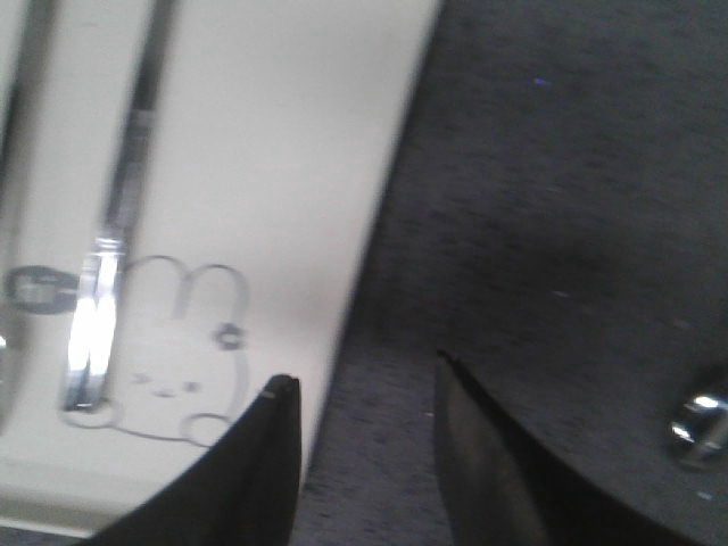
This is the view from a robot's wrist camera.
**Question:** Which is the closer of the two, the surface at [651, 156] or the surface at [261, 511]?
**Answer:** the surface at [261, 511]

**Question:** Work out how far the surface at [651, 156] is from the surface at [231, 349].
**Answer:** ~18.1 centimetres

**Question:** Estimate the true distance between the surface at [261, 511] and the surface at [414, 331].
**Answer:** ~14.9 centimetres

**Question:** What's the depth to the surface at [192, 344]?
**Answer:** ~21.7 centimetres

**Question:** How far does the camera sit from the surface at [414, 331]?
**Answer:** ~22.2 centimetres

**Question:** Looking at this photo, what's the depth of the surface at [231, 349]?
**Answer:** ~21.7 centimetres

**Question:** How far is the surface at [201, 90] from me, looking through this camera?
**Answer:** ~20.9 centimetres

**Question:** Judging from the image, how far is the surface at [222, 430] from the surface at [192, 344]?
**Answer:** ~3.6 centimetres

